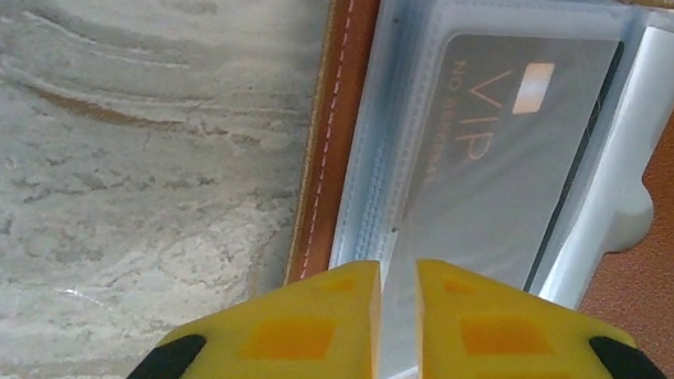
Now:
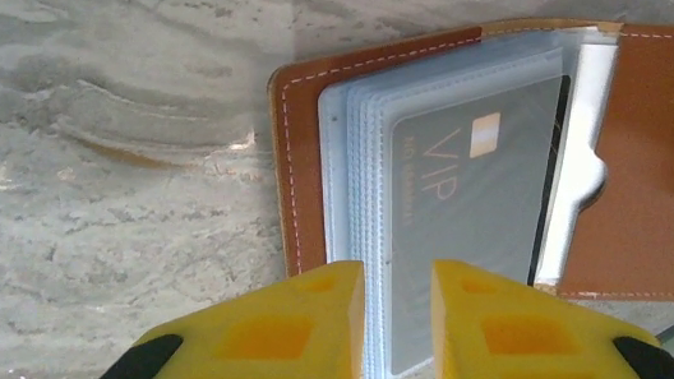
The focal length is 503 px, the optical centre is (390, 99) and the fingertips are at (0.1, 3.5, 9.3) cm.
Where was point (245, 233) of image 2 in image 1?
[241, 206]
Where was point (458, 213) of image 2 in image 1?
[481, 184]
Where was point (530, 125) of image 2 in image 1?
[576, 92]
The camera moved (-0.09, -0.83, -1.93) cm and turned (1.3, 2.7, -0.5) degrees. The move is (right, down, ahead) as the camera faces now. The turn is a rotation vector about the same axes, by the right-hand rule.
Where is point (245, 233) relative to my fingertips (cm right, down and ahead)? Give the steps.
Match in image 1: (241, 206)
Lens distortion: small
With the camera's turn undone = (241, 206) rotated by (-1.3, -2.7, 0.5) degrees = (213, 218)
Shift in x = 213 - 245 = -32 px
Pixels from centre = 213 - 390 = -177 px
Depth = (focal length * move right - pixels from centre * move ahead) / shift = (503 * (-0.09) - (-177) * (-1.93)) / (-32) = (-45.27 - 341.61) / (-32) = -386.88 / (-32) = 12.1 cm
Right of the camera = (x - centre x) * depth / focal length = (245 - 390) * 12.1 / 503 = -3.5 cm
Down from the camera = (y - centre y) * depth / focal length = (233 - 99) * 12.1 / 503 = 3.2 cm
From the fingertips = (right, down, depth) - fingertips = (-3.5, 3.2, 12.1) - (0.1, 3.5, 9.3) = (-3.6, -0.3, 2.8) cm
Would the fingertips close on that exact spot? no
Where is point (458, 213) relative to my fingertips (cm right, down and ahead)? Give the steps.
Match in image 1: (481, 184)
Lens distortion: small
With the camera's turn undone = (481, 184) rotated by (-1.3, -2.7, 0.5) degrees = (456, 196)
Shift in y = 196 - 213 = -17 px
Pixels from centre = 196 - 99 = 97 px
Depth = (focal length * move down - pixels from centre * move ahead) / shift = (503 * (-0.83) - 97 * (-1.93)) / (-17) = (-417.49 - (-187.21)) / (-17) = -230.28 / (-17) = 13.5 cm
Right of the camera = (x - centre x) * depth / focal length = (458 - 390) * 13.5 / 503 = 1.8 cm
Down from the camera = (y - centre y) * depth / focal length = (213 - 99) * 13.5 / 503 = 3.1 cm
From the fingertips = (right, down, depth) - fingertips = (1.8, 3.1, 13.5) - (0.1, 3.5, 9.3) = (1.7, -0.4, 4.2) cm
Would the fingertips close on that exact spot? no
